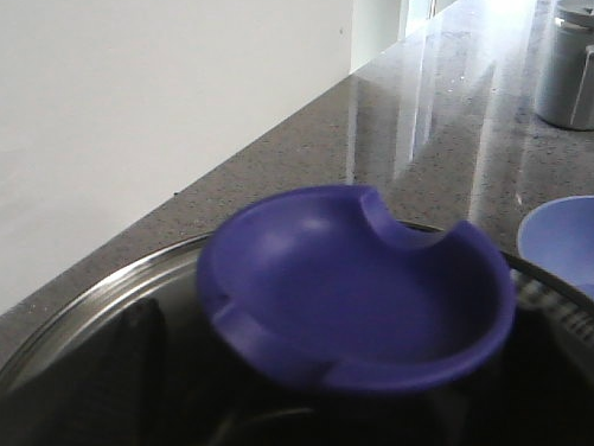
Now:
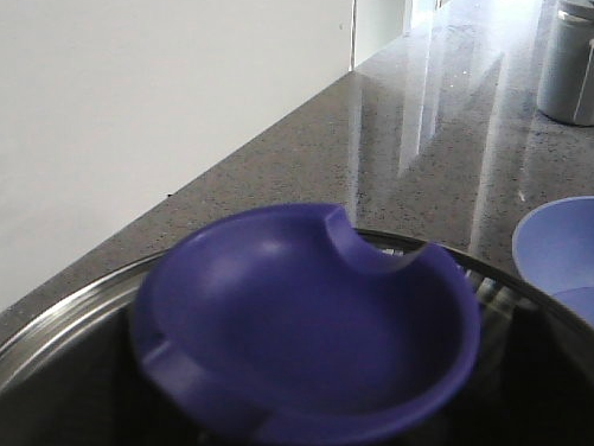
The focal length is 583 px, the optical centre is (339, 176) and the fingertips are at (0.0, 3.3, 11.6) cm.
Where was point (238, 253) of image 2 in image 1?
[283, 229]
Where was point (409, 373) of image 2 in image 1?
[450, 333]
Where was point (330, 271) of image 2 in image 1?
[367, 246]
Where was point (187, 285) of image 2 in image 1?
[241, 255]
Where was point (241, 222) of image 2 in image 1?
[282, 201]
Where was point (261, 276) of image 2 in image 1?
[306, 249]
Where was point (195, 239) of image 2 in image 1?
[242, 215]
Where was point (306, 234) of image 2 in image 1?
[343, 213]
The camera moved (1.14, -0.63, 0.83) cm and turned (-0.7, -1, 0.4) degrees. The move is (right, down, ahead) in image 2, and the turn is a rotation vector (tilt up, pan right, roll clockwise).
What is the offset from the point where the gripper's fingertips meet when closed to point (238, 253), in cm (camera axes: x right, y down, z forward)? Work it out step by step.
In image 1: (283, 229)
Lens distortion: small
Corrected for the turn = (283, 229) rotated by (0.7, 1, -0.4) degrees = (294, 222)
Parallax in x = 294 - 238 = 56 px
Pixels from centre = 294 - 339 = -45 px
Depth = (focal length × move right - pixels from centre × move ahead) / parallax = (583 × 1.14 - (-45) × 0.83) / 56 = (664.62 - (-37.35)) / 56 = 701.97 / 56 = 12.5 cm
Right of the camera = (x - centre x) × depth / focal length = (238 - 339) × 12.5 / 583 = -2.2 cm
Down from the camera = (y - centre y) × depth / focal length = (253 - 176) × 12.5 / 583 = 1.7 cm
Offset = (right, down, depth) - fingertips = (-2.2, 1.7, 12.5) - (0.0, 3.3, 11.6) = (-2.2, -1.6, 0.9) cm
Between the fingers? maybe
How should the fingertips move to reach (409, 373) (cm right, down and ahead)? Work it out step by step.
In image 1: (450, 333)
Lens distortion: small
Corrected for the turn = (450, 333) rotated by (0.7, 1, -0.4) degrees = (461, 325)
Parallax in x = 461 - 409 = 52 px
Pixels from centre = 461 - 339 = 122 px
Depth = (focal length × move right - pixels from centre × move ahead) / parallax = (583 × 1.14 - 122 × 0.83) / 52 = (664.62 - 101.26) / 52 = 563.36 / 52 = 10.8 cm
Right of the camera = (x - centre x) × depth / focal length = (409 - 339) × 10.8 / 583 = 1.3 cm
Down from the camera = (y - centre y) × depth / focal length = (373 - 176) × 10.8 / 583 = 3.6 cm
Offset = (right, down, depth) - fingertips = (1.3, 3.6, 10.8) - (0.0, 3.3, 11.6) = (1.3, 0.3, -0.8) cm
Between the fingers? yes
